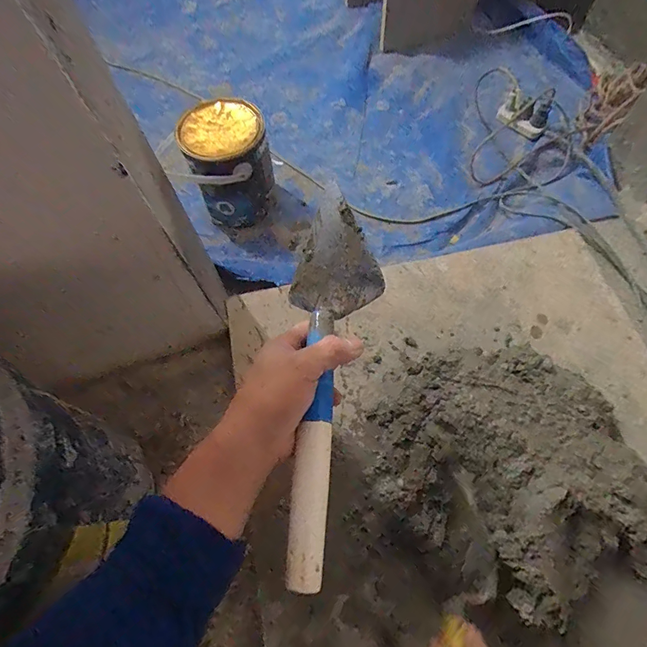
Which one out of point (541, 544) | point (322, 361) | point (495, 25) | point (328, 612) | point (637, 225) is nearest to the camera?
point (322, 361)

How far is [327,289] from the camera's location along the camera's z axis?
402 millimetres

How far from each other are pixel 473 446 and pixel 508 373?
13.0 cm

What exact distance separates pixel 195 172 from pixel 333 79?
62.0cm

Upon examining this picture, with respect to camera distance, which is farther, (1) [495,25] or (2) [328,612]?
(1) [495,25]

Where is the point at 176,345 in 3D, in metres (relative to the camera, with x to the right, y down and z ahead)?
(-0.247, 0.037, 0.655)

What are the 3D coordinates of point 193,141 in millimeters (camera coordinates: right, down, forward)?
(-233, -326, 700)

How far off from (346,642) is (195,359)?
0.466m

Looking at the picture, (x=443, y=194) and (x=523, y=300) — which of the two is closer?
(x=523, y=300)

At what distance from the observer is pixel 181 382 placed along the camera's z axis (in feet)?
2.314

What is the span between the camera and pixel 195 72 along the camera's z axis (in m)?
1.076

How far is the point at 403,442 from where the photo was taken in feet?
1.778

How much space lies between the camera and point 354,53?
1.122 meters

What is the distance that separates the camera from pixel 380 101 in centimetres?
104.0

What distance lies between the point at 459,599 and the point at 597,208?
29.76 inches

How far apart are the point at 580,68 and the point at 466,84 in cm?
27.9

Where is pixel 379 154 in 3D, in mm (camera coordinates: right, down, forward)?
(136, -408, 941)

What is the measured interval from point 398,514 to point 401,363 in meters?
0.221

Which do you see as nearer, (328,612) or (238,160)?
(328,612)

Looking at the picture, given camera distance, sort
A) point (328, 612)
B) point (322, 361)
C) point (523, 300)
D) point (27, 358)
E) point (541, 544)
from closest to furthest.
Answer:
1. point (322, 361)
2. point (541, 544)
3. point (328, 612)
4. point (27, 358)
5. point (523, 300)

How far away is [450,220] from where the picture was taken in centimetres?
84.2

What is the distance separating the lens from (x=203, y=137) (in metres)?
0.713

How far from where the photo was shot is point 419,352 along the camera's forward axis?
62.9 centimetres
